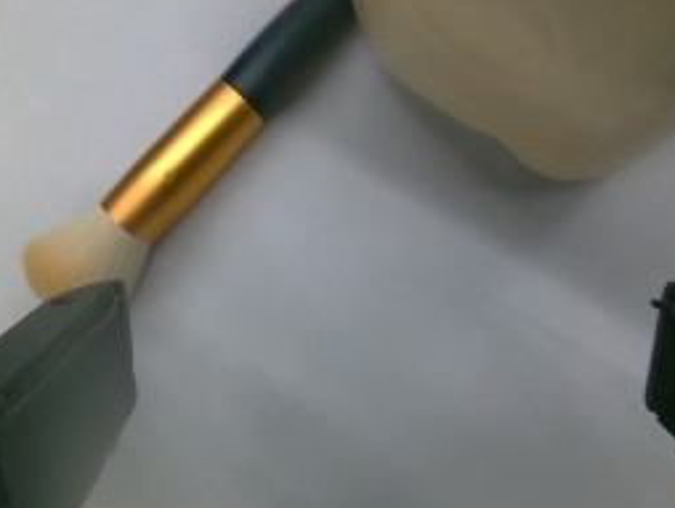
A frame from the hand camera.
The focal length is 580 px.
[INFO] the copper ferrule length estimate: 2 in
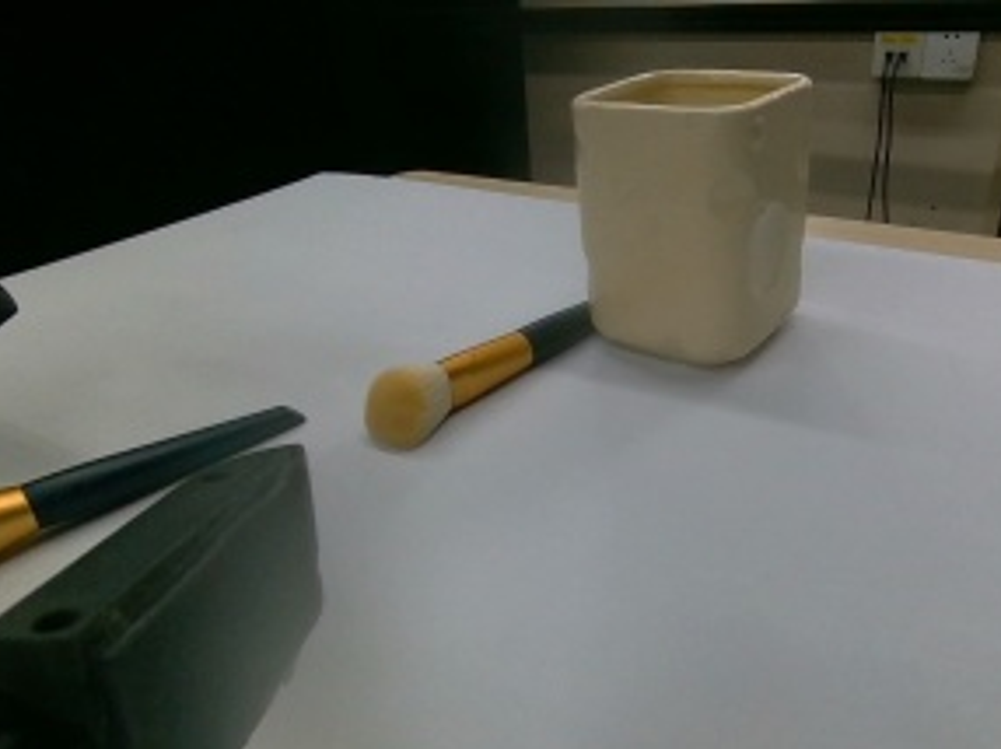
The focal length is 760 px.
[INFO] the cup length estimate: 5 in
